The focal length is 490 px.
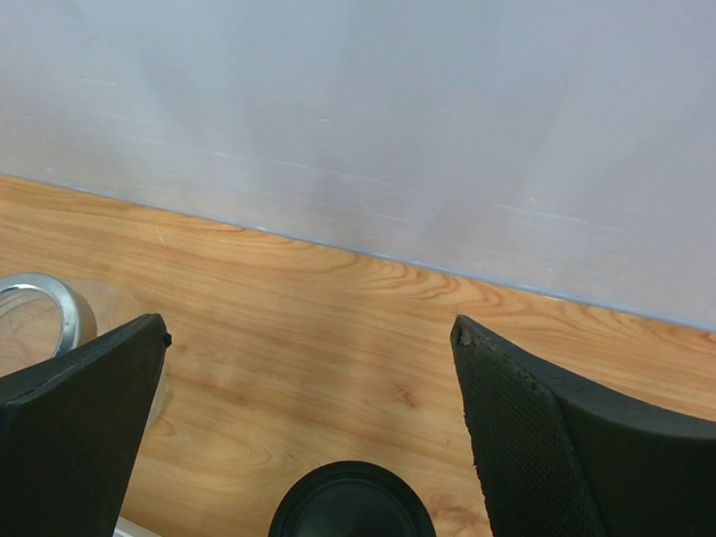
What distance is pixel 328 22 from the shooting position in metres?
0.188

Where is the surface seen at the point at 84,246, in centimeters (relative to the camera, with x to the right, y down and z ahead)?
(-20.7, -1.7, 35.4)

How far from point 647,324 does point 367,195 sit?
198mm

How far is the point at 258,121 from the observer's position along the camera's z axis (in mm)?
250

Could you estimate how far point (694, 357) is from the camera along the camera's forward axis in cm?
31.4

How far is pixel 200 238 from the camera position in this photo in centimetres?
35.6

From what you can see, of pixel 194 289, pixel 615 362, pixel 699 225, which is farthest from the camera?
pixel 194 289

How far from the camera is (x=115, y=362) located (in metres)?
0.114

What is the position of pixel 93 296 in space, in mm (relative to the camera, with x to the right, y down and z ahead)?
(-189, 20, 336)

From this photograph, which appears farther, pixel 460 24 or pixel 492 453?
pixel 460 24

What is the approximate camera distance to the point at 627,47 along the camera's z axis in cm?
17.0

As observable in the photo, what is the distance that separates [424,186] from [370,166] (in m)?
0.031

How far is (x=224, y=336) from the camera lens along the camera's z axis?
323 mm

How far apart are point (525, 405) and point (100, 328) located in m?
0.312

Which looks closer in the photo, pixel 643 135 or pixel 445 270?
pixel 643 135

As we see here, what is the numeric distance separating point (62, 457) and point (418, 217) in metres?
0.233

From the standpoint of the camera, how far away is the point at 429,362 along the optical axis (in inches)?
12.36

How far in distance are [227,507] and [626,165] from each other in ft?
0.888

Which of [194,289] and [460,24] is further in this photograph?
[194,289]

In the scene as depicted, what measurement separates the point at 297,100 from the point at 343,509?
6.98 inches

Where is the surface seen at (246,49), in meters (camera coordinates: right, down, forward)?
(-0.049, -0.096, 0.209)

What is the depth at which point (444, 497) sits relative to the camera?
280mm

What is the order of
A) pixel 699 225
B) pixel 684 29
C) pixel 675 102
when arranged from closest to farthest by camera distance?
pixel 684 29 → pixel 675 102 → pixel 699 225
